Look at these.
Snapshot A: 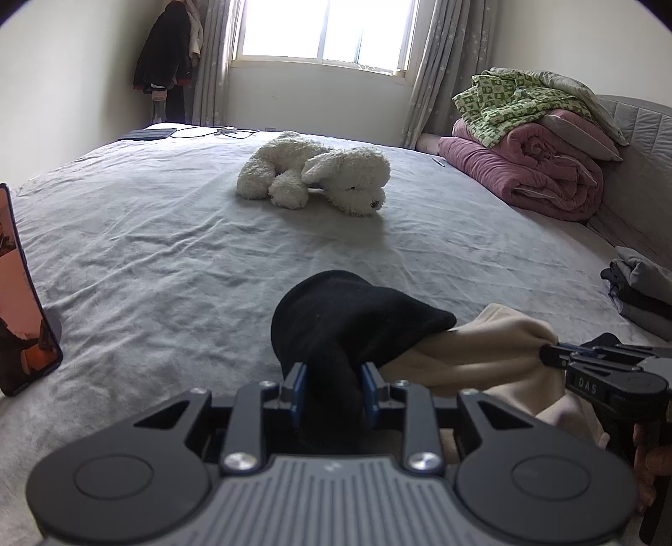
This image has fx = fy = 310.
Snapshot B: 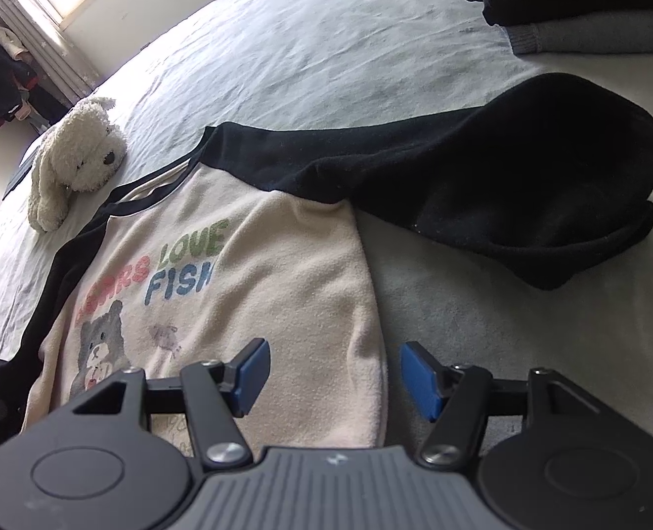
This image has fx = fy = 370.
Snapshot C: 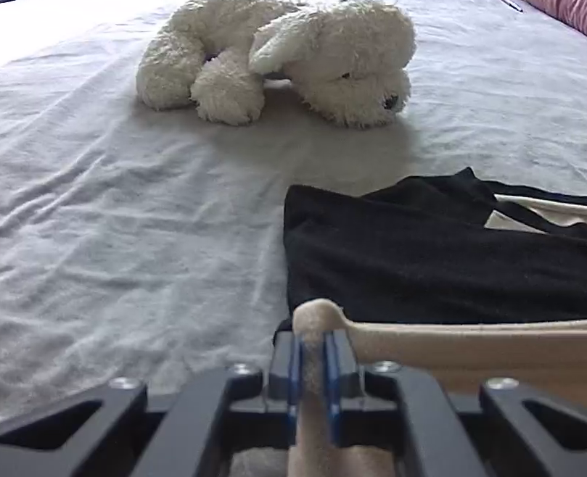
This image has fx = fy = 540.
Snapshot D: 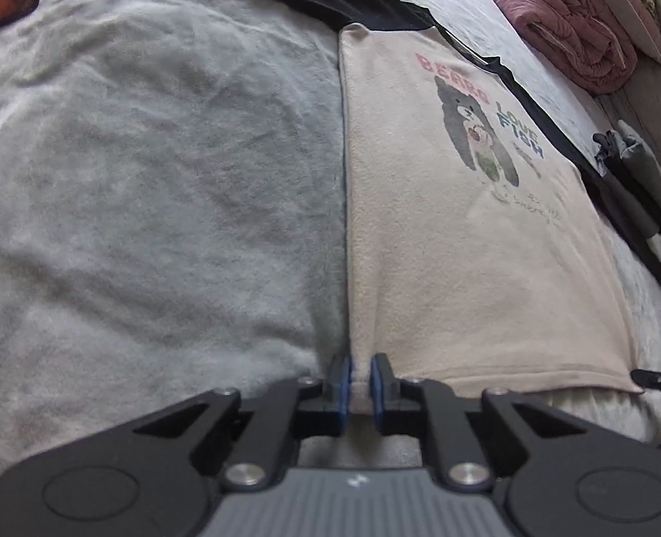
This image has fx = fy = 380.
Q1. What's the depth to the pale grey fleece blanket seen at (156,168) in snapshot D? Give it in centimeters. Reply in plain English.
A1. Seen from the camera, the pale grey fleece blanket seen at (156,168) in snapshot D lies at a depth of 15.6 cm.

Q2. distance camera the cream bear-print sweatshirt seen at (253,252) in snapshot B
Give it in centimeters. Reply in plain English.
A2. The scene depth at the cream bear-print sweatshirt seen at (253,252) in snapshot B is 23.0 cm.

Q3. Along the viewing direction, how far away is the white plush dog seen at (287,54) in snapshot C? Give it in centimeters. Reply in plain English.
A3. The range from the camera to the white plush dog seen at (287,54) in snapshot C is 44.4 cm.

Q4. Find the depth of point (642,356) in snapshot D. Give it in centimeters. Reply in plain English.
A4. The range from the camera to point (642,356) in snapshot D is 35.3 cm.

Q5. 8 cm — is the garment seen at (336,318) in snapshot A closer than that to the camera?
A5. No.

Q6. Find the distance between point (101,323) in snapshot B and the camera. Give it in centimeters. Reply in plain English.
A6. From where the picture was taken, point (101,323) in snapshot B is about 27.6 cm away.

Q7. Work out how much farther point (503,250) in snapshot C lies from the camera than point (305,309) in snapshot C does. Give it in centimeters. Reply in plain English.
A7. The depth offset of point (503,250) in snapshot C relative to point (305,309) in snapshot C is 14.8 cm.

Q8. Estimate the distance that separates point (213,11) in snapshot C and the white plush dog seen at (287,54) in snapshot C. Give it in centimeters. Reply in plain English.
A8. The distance of point (213,11) in snapshot C from the white plush dog seen at (287,54) in snapshot C is about 14.3 cm.

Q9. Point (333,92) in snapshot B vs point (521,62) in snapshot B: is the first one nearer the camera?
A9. No.

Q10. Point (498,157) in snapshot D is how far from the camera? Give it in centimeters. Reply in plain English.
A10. The camera is separated from point (498,157) in snapshot D by 32.4 cm.

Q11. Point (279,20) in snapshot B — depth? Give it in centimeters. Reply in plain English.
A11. The distance between the lens and point (279,20) in snapshot B is 51.6 cm.

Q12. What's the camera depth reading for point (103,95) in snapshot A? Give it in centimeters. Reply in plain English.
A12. The distance from the camera to point (103,95) in snapshot A comes out to 130.2 cm.

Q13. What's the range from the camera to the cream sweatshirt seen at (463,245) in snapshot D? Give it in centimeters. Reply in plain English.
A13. The cream sweatshirt seen at (463,245) in snapshot D appears at a camera distance of 23.3 cm.

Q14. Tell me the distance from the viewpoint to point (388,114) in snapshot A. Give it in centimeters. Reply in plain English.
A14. From the lens, point (388,114) in snapshot A is about 213.8 cm away.

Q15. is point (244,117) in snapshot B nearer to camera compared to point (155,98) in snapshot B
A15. Yes.

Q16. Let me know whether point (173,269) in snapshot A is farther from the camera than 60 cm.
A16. No.

